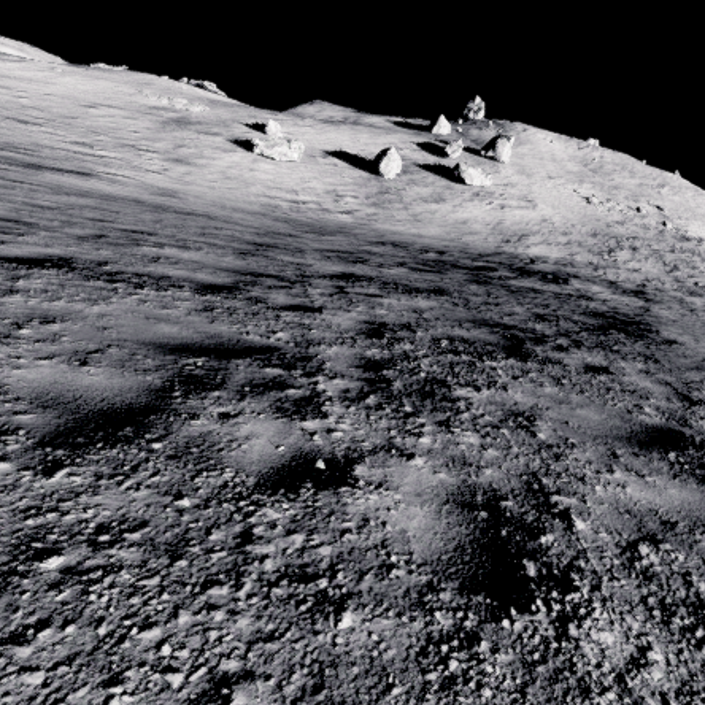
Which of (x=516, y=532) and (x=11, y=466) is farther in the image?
(x=516, y=532)

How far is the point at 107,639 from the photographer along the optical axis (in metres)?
1.46

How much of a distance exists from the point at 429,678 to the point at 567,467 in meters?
2.47

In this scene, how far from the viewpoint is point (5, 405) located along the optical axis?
255 cm

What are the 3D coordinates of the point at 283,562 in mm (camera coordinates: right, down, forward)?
(-290, 873, 2022)

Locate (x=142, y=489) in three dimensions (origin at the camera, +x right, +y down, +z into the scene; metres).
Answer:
(-0.97, 0.63, 2.21)

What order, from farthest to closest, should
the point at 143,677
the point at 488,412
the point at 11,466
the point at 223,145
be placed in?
the point at 223,145, the point at 488,412, the point at 11,466, the point at 143,677

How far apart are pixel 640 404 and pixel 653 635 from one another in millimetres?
4401

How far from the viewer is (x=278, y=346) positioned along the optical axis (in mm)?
4846

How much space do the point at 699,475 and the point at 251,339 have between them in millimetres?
3939

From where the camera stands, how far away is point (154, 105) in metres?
41.4

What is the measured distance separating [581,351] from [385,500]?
6686mm

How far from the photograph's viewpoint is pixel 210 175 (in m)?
30.1

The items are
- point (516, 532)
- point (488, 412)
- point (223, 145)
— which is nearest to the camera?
point (516, 532)

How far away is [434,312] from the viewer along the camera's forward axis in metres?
8.75

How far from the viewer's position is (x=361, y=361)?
16.6 ft

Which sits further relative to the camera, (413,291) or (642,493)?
(413,291)

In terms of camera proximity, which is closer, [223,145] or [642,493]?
[642,493]

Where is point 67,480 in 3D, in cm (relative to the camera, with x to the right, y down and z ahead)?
(-128, 57, 212)

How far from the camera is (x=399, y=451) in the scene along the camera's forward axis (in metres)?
3.32

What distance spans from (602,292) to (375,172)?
25105 mm

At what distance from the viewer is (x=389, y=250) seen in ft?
61.0

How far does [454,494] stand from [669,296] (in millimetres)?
25402
